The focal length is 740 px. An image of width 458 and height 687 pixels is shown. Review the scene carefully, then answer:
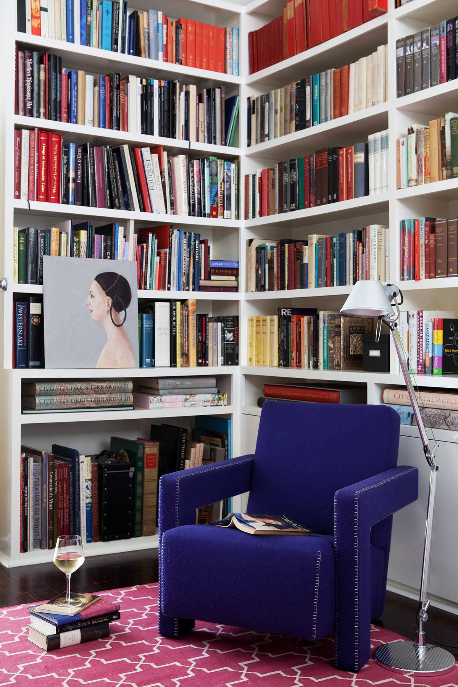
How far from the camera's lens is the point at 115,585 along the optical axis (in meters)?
3.14

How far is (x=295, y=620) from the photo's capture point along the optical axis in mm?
2217

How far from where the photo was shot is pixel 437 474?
9.47 ft

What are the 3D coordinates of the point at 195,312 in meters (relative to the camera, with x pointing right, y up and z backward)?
(-0.18, 0.16, -3.96)

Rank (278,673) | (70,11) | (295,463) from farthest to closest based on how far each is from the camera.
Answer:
(70,11) > (295,463) > (278,673)

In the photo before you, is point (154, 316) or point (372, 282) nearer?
point (372, 282)

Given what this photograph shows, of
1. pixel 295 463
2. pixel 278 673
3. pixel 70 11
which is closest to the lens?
pixel 278 673

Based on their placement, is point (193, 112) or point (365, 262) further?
point (193, 112)

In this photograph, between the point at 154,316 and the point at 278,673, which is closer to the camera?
the point at 278,673

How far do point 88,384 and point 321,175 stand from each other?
1510 mm

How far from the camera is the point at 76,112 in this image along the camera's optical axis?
11.9 feet

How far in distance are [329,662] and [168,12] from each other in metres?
3.38

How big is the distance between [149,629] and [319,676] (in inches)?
26.4

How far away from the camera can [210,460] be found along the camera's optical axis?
3953 millimetres

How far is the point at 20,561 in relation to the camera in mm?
3402

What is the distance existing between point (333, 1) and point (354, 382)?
5.91 feet

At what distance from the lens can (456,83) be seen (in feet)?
9.43

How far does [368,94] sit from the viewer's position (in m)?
3.32

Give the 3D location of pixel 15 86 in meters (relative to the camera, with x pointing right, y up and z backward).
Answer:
(-1.00, 1.20, -3.47)

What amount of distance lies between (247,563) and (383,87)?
211 centimetres

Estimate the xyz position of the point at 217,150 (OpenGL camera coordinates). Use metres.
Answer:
(-0.06, 1.04, -4.01)

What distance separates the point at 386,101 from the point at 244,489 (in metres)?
1.75

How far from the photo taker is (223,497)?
2809 millimetres
